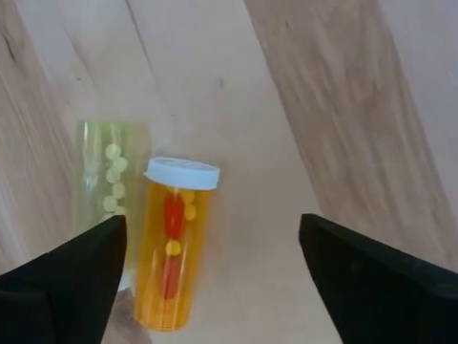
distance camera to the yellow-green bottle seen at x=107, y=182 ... 13.3 cm
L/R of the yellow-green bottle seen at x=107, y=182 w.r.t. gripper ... left
